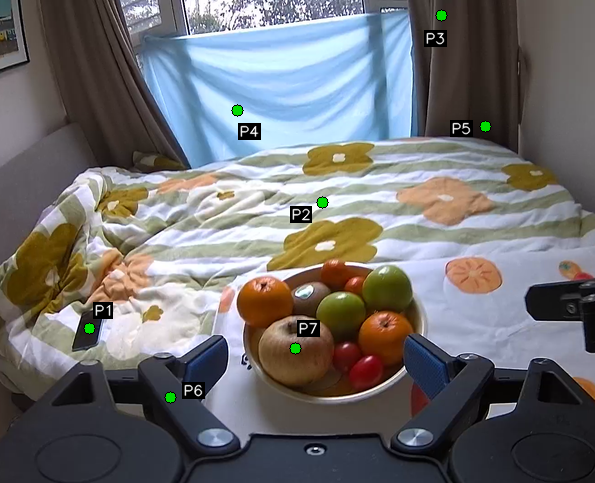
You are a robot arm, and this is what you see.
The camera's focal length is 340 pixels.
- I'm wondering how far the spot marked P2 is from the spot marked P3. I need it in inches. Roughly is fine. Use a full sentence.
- The actual distance between the spot marked P3 and the spot marked P2 is close to 39 in.
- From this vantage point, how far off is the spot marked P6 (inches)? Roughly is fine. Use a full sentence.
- From where the picture was taken, the spot marked P6 is about 3 in away.
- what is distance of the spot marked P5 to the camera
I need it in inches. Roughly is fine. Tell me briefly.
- The spot marked P5 sits 54 in from the camera.
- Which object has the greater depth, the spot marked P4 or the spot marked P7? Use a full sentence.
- In terms of distance to the camera, between the spot marked P4 and the spot marked P7 the larger belongs to the spot marked P4.
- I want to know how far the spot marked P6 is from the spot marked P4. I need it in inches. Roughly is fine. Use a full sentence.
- The distance separating the spot marked P6 and the spot marked P4 is roughly 65 in.
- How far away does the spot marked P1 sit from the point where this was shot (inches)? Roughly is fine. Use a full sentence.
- The camera is separated from the spot marked P1 by 27 in.
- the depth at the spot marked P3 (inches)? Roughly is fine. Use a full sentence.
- In this image, the depth of the spot marked P3 is roughly 43 in.
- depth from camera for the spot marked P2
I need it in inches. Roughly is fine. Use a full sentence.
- As far as I can tell, the spot marked P2 is 39 in from the camera.
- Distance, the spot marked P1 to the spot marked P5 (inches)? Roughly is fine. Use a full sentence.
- The estimated distance from the spot marked P5 to the spot marked P1 is 68 in.
